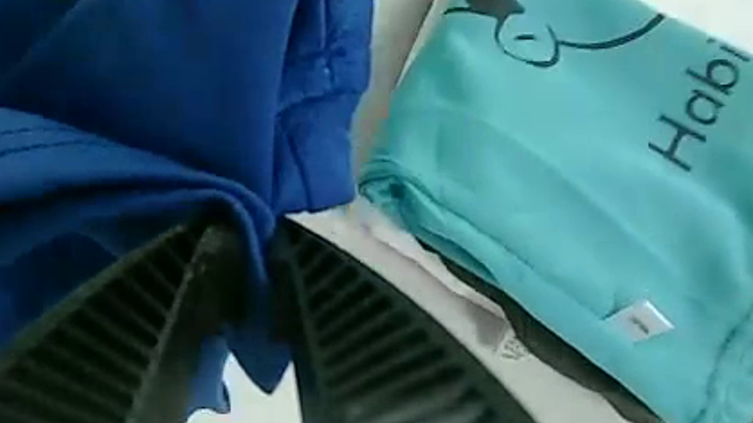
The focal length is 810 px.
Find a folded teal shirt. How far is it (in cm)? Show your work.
Location: (598, 175)
Edges: (539, 357), (699, 29)
Span in the image = sqrt((699 - 539)^2 + (357 - 29)^2) = 365 px
True span ≈ 14.1 cm
Distance = focal length * true span / span in the image = 810 * 14.1 / 365 = 31.3 cm
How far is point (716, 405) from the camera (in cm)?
27.3
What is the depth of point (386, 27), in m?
0.366
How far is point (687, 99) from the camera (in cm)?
31.1
